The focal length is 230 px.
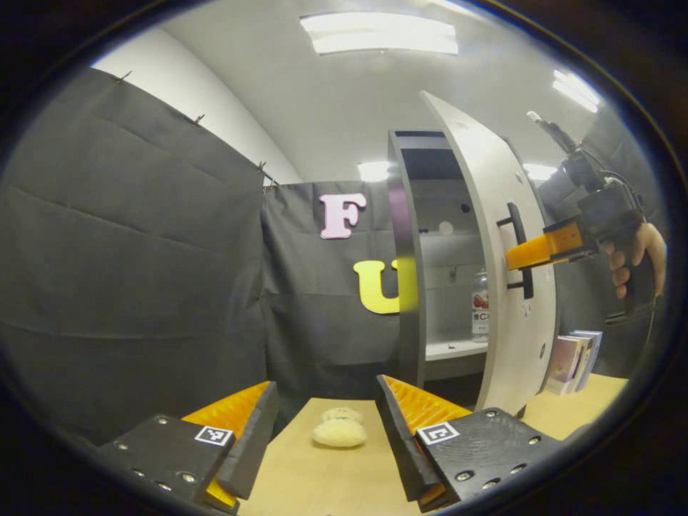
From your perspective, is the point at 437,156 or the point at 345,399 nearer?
the point at 437,156

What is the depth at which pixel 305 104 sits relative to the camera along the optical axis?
1828 millimetres

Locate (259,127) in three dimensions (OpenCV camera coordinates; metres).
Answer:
(-0.876, -1.636, 2.003)

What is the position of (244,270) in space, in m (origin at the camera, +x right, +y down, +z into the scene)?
(-0.489, 0.069, 1.049)

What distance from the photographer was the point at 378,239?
1.342m

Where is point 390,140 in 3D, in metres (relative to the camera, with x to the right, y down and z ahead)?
(0.144, -0.382, 0.576)

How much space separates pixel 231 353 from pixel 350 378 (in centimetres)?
59.9

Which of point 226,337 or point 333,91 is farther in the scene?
point 333,91

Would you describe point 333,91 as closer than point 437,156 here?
No

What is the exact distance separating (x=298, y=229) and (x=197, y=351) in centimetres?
91.8

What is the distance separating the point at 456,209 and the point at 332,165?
2690 mm

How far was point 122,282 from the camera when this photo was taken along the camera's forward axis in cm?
44.8

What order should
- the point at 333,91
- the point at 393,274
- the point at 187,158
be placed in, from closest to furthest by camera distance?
the point at 187,158 < the point at 393,274 < the point at 333,91

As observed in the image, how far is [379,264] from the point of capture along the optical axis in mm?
1261

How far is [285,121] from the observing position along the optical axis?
6.822 ft

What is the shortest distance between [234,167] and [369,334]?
1.256m

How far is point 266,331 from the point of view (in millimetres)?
1090

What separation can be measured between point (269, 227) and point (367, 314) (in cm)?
76.0

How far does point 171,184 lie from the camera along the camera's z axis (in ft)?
2.191

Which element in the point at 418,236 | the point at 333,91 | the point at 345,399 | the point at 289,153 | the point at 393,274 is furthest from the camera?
the point at 289,153

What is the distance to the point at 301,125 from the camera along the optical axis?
2167mm

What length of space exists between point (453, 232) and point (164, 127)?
126.6cm

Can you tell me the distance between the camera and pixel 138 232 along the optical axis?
52.6 cm
